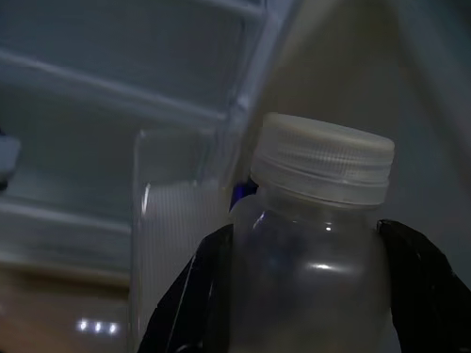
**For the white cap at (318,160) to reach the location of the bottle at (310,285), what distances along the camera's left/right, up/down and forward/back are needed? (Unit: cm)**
Left 0.2cm, down 3.1cm, forward 0.5cm.

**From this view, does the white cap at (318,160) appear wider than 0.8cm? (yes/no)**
Yes.

